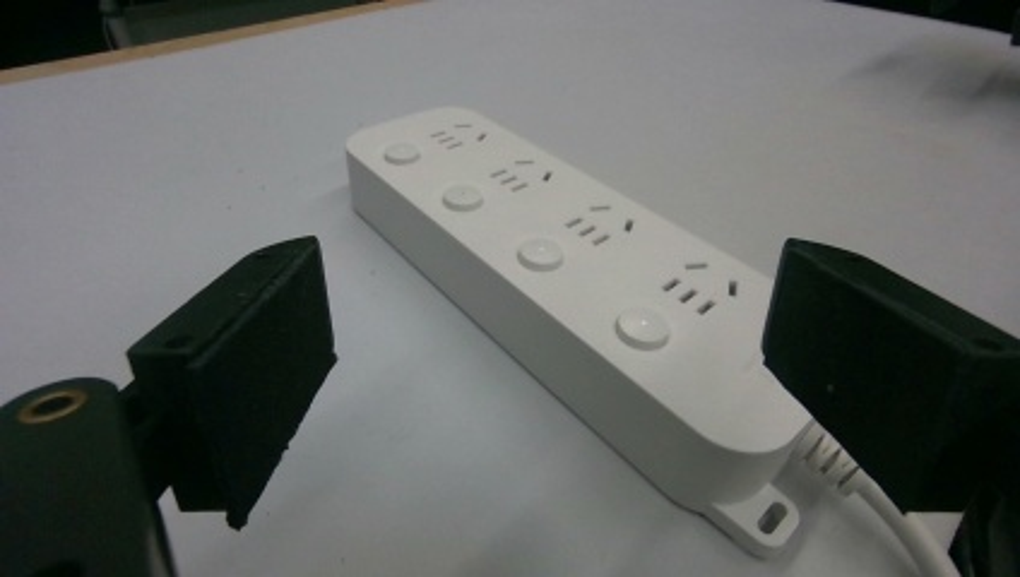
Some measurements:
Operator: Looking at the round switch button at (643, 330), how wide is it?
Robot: 15 millimeters.
